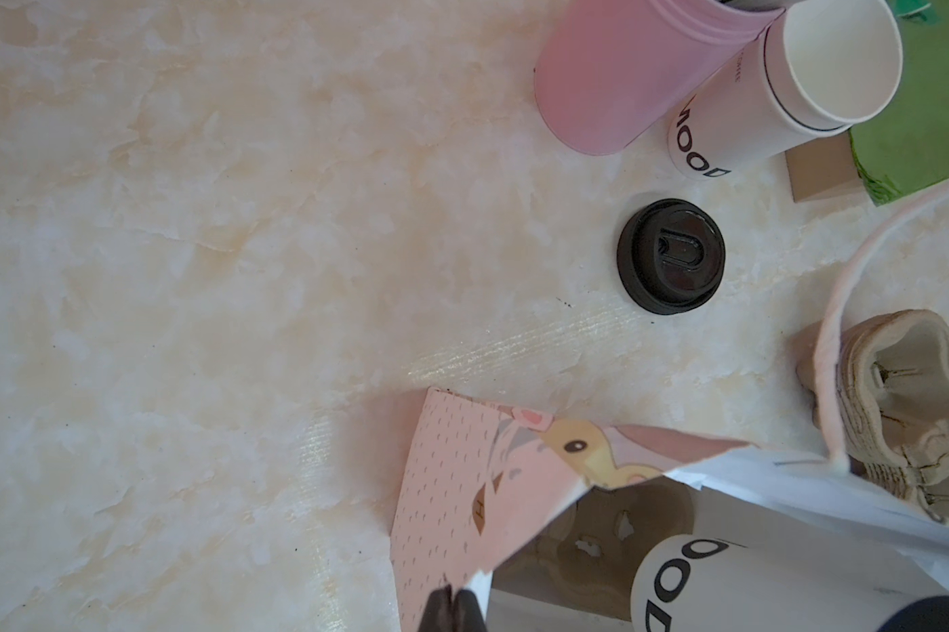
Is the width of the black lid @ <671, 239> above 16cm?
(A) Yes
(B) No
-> B
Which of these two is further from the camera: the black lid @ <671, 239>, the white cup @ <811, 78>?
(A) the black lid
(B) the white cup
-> A
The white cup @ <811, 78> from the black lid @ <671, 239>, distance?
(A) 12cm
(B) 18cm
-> A
